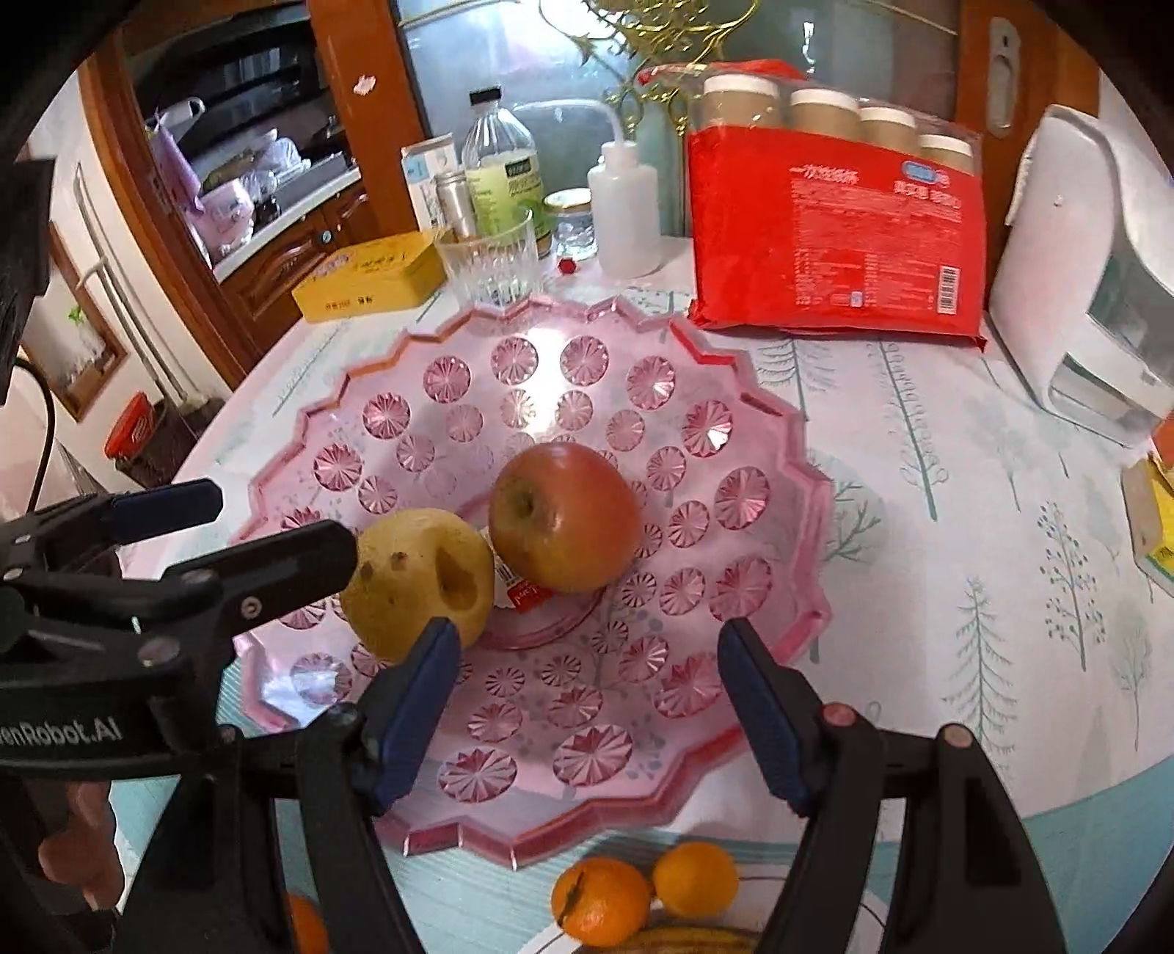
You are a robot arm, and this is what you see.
[request] What gripper opening do I need for the red apple in inches?
[reply] 2.6 inches
[request] the depth at the red apple in inches?
[reply] 7.0 inches
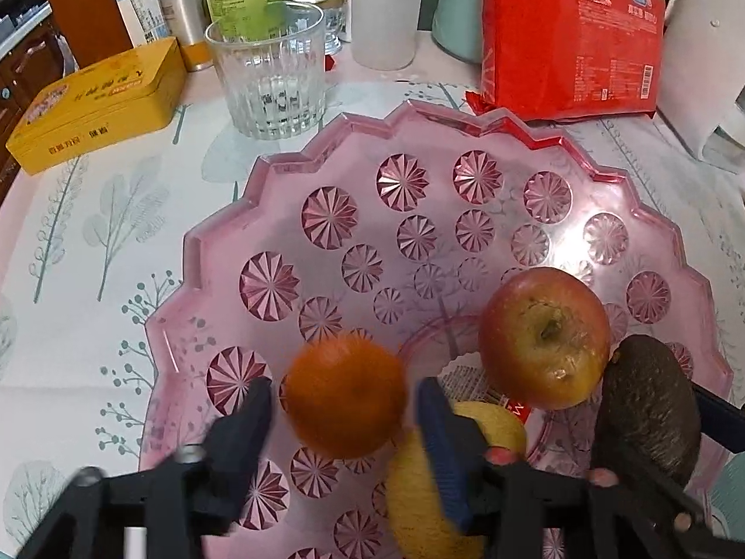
[request] What gripper opening do I need for the tangerine located at column 343, row 386 in inches?
[reply] 1.5 inches
[request] the depth at the yellow tin located at column 126, row 96 in inches?
[reply] 8.7 inches
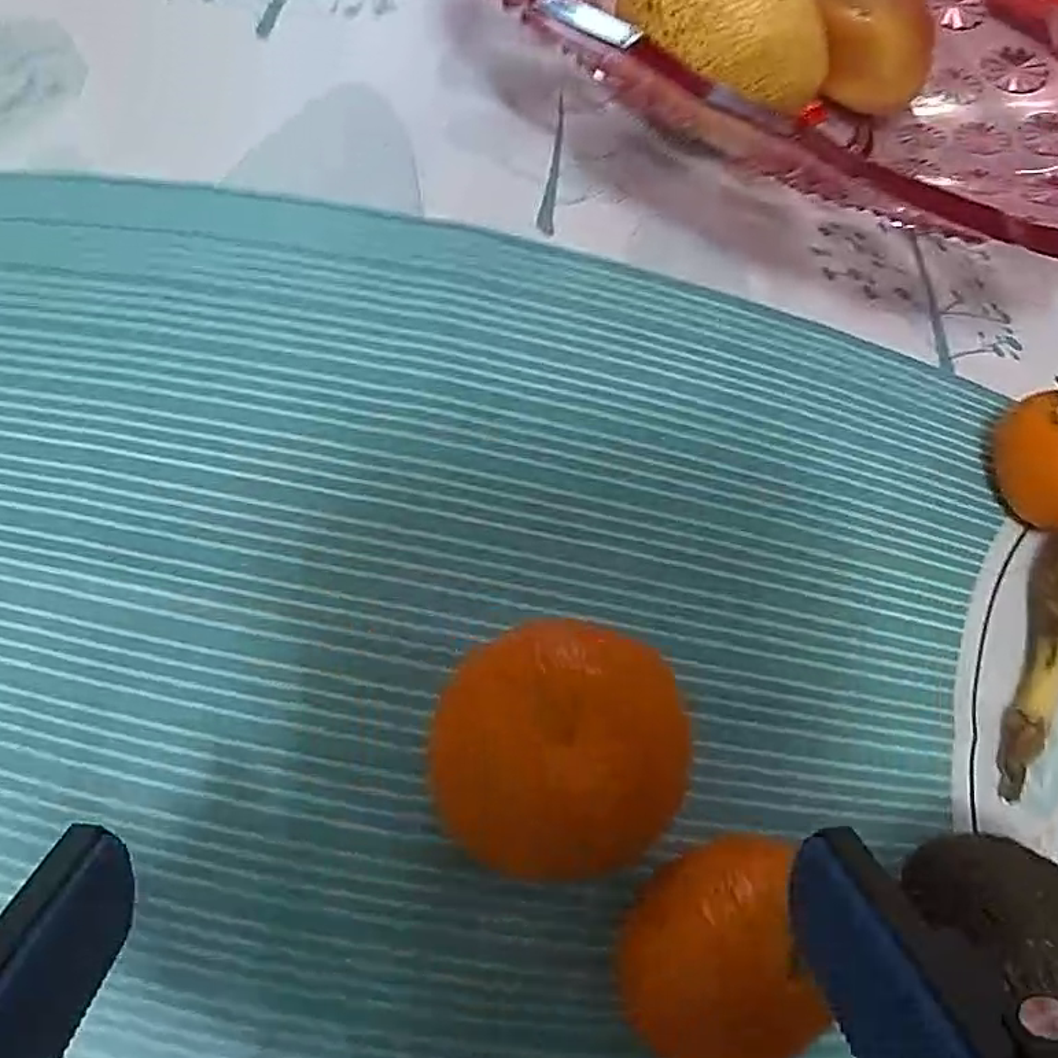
[request] What gripper opening do I need for the orange located at column 559, row 754 in inches?
[reply] 1.7 inches
[request] the depth at the orange located at column 559, row 754 in inches?
[reply] 5.1 inches
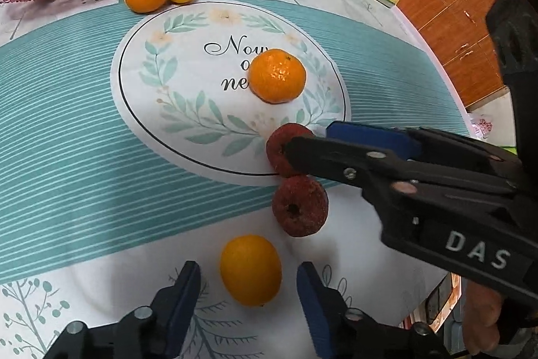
[request] the depth at the orange located at column 250, row 260 in inches?
[reply] 4.3 inches
